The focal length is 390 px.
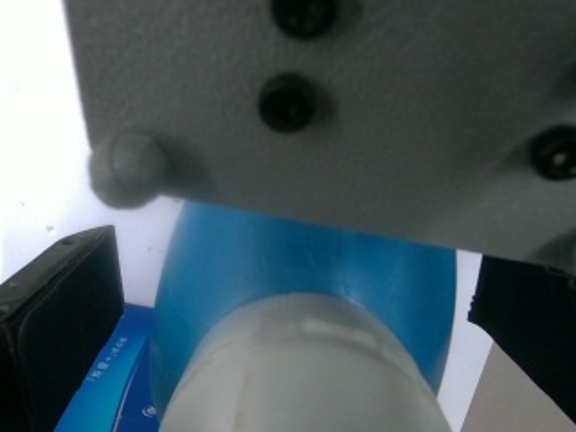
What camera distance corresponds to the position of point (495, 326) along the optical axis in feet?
0.362

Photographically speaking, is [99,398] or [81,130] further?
[81,130]

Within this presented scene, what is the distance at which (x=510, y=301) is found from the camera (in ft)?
0.345

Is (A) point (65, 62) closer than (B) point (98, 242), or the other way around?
(B) point (98, 242)

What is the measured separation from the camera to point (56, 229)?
0.334m

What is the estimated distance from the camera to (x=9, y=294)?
74 millimetres

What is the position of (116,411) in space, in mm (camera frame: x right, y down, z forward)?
(-100, 114, 219)

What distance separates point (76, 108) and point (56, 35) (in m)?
0.059

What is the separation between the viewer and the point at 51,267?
8.6 centimetres

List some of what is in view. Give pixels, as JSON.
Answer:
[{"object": "white cap", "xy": [308, 378]}]

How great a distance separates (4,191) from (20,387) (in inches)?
13.00

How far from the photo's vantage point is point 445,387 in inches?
15.35

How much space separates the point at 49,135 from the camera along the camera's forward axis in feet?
1.036

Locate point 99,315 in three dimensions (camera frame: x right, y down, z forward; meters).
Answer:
(-0.051, 0.027, 0.102)

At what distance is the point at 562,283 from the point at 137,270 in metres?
0.326

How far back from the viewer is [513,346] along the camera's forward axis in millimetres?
104

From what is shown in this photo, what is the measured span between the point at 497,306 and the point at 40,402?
112mm

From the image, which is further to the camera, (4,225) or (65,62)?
(4,225)
